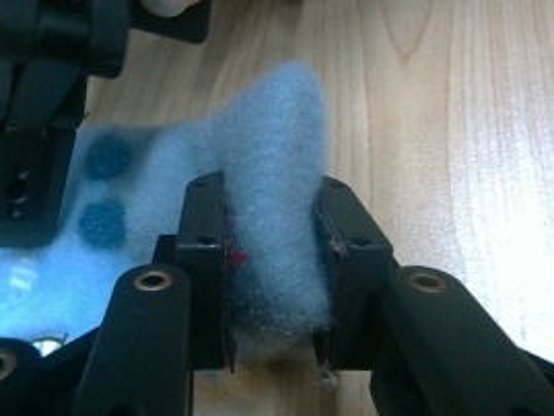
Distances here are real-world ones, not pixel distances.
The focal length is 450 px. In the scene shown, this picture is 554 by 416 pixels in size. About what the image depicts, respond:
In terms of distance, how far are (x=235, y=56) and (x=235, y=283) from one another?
98 millimetres

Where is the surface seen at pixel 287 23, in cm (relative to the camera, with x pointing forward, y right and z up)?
(15.7, 0.3, 6.5)

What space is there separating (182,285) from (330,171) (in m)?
0.071

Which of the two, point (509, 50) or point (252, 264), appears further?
point (509, 50)

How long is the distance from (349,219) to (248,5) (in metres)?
0.116

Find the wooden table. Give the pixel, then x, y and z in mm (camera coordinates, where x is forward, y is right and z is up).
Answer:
(528, 136), at (125, 65, 19)

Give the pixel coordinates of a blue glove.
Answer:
[126,250]

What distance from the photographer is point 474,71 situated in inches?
5.36

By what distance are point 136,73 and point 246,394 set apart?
0.116 metres

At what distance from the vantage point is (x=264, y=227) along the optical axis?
3.28 inches

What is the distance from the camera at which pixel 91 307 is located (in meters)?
0.094

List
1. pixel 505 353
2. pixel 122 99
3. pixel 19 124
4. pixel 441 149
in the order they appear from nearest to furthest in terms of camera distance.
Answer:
1. pixel 505 353
2. pixel 19 124
3. pixel 441 149
4. pixel 122 99

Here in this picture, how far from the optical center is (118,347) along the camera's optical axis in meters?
0.054

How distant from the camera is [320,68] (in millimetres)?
146

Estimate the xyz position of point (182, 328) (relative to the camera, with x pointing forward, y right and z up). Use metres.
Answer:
(0.058, -0.013, -0.016)

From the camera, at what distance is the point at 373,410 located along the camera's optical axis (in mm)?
101

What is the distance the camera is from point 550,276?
0.109 metres

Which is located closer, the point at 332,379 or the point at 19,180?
the point at 19,180

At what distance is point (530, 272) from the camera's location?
4.32 inches
